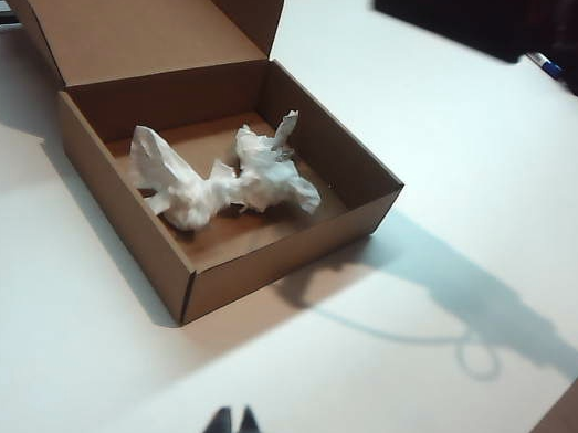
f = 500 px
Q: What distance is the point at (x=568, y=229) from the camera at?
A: It's 0.550 metres away.
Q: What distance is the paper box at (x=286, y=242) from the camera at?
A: It's 0.343 metres away.
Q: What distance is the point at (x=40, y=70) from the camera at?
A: It's 0.467 metres away.
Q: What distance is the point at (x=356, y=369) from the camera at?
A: It's 0.356 metres away.
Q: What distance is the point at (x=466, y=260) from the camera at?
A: It's 0.468 metres away.
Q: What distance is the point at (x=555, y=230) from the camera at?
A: It's 0.541 metres away.
